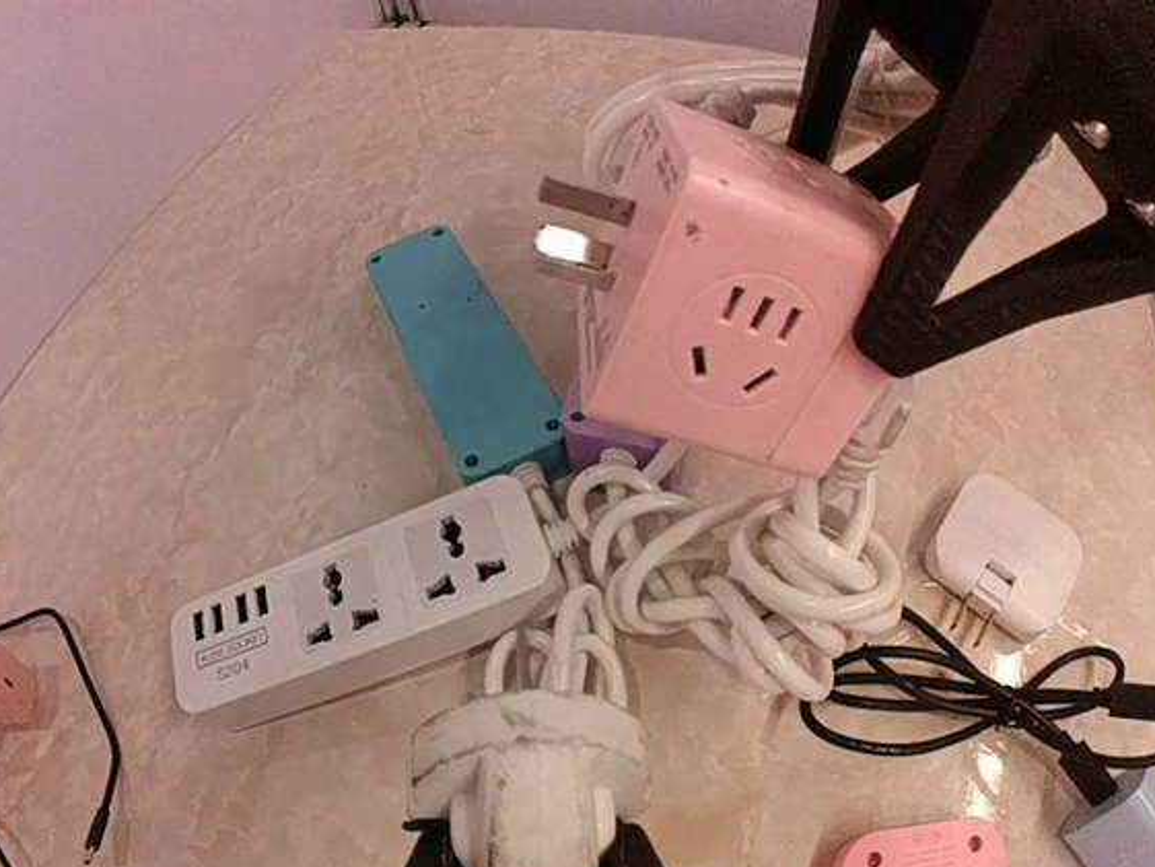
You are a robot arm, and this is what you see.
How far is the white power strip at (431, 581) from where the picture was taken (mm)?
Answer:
approx. 261 millimetres
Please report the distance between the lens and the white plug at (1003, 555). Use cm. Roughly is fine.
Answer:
approx. 25 centimetres
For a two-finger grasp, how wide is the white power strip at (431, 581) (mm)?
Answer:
approx. 55 millimetres
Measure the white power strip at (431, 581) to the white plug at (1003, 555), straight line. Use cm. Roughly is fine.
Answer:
approx. 23 centimetres
